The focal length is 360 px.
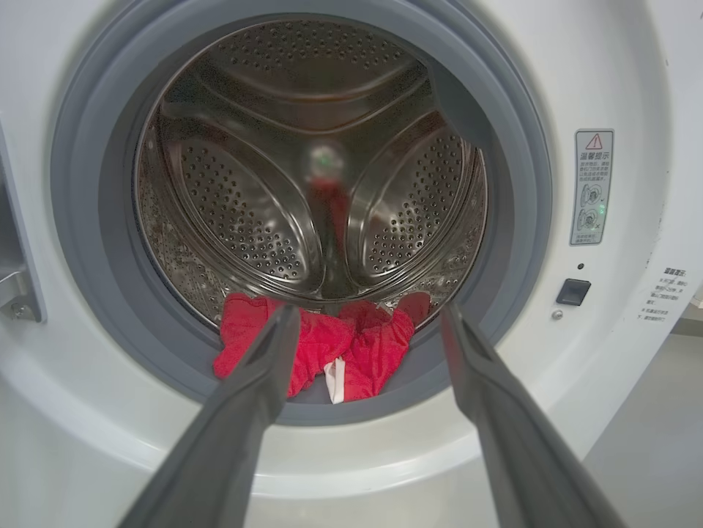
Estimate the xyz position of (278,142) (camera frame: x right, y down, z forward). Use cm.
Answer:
(-10.8, -18.1, 53.4)

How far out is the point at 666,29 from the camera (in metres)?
0.17

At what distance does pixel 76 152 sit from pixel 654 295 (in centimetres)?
38.8

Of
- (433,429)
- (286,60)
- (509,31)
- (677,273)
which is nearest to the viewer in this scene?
(509,31)

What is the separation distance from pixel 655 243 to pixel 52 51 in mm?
374

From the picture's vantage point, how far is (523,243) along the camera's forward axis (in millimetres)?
242

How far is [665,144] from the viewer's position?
0.20 m

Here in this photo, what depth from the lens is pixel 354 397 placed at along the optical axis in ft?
0.99

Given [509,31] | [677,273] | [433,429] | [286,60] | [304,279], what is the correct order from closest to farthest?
[509,31]
[677,273]
[433,429]
[286,60]
[304,279]

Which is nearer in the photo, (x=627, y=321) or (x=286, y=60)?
(x=627, y=321)

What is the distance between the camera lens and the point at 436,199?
0.55 m

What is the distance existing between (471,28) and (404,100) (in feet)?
1.06

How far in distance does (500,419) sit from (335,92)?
49.4 centimetres

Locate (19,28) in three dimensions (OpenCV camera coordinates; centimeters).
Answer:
(-16.4, -11.6, 16.9)

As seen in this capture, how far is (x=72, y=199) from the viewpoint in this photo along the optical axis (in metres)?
0.21

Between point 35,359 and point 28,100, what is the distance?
183 millimetres

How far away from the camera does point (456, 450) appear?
32.7 cm

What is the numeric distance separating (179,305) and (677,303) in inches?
16.07

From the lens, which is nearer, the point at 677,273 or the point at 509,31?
the point at 509,31

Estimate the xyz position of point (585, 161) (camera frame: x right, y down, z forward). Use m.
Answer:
(0.150, -0.065, 0.218)

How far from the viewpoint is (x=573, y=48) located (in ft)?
0.61

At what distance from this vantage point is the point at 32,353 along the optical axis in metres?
0.26

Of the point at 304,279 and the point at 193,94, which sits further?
the point at 304,279
